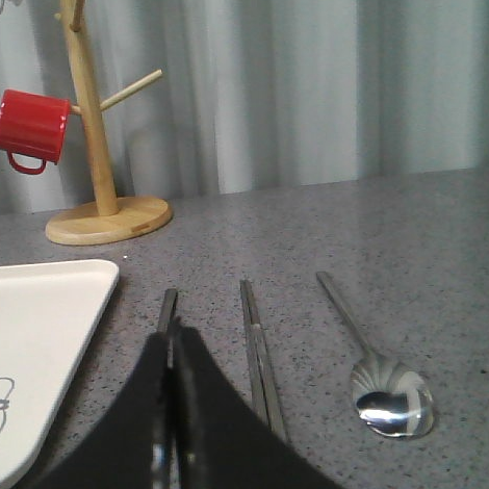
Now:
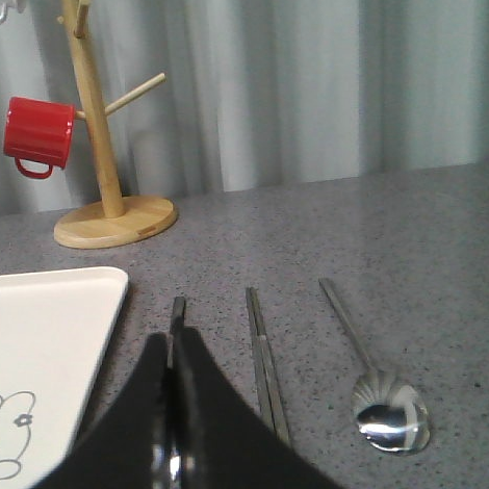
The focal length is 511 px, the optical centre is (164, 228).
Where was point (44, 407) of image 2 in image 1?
[22, 392]
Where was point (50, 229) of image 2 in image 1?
[42, 227]
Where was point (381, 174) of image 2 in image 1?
[380, 178]
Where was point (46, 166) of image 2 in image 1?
[39, 162]
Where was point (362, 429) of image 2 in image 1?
[362, 414]
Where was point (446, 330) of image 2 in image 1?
[449, 320]
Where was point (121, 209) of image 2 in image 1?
[114, 208]
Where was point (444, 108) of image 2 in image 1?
[443, 112]
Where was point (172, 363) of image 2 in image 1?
on the gripper
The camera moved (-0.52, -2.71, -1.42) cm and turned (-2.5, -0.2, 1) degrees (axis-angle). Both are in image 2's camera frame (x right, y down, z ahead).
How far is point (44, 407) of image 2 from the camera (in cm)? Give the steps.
Same point in image 1: (22, 392)
Lens distortion: small
Corrected for the turn = (22, 392) rotated by (2.5, 0.2, -1) degrees = (28, 370)
Disparity in y = 370 - 407 = -37 px
Pixels from centre = 370 - 228 = 142 px
Depth = (focal length · move down - pixels from centre · move ahead) / disparity = (511 · (-2.71) - 142 · (-1.42)) / (-37) = (-1384.81 - (-201.64)) / (-37) = -1183.17 / (-37) = 32.0 cm
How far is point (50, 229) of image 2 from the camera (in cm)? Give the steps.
Same point in image 1: (42, 227)
Lens distortion: small
Corrected for the turn = (42, 227) rotated by (2.5, 0.2, -1) degrees = (44, 207)
Disparity in y = 207 - 229 = -22 px
Pixels from centre = 207 - 228 = -21 px
Depth = (focal length · move down - pixels from centre · move ahead) / disparity = (511 · (-2.71) - (-21) · (-1.42)) / (-22) = (-1384.81 - 29.82) / (-22) = -1414.63 / (-22) = 64.3 cm
